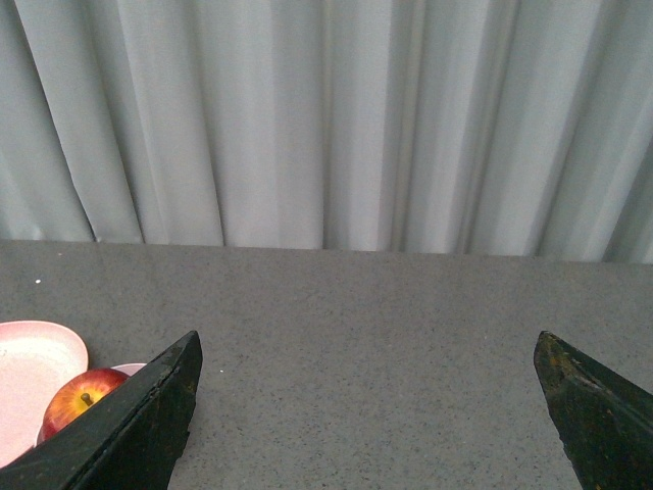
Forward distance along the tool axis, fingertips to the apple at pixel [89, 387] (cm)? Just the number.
15.4
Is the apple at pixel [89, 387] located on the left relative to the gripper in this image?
Yes.
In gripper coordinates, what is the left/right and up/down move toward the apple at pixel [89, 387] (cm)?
left: 20.4, then down: 19.4
